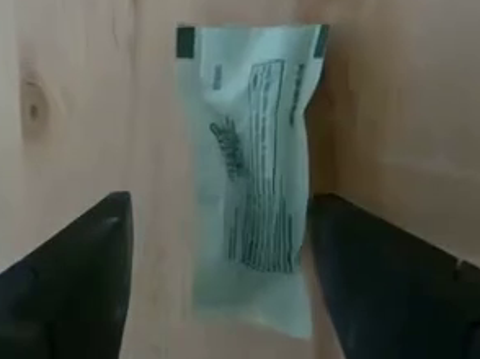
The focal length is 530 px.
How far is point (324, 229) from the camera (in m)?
0.10
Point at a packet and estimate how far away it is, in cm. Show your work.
Location: (245, 67)
Edges: (252, 28), (252, 322)
Apparent size = 322 - 28 = 294 px
Physical size ~ 6.1 cm
Depth = focal length * physical size / apparent size = 530 * 6.1 / 294 = 11.0 cm
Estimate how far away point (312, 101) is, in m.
0.11
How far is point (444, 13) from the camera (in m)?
0.10
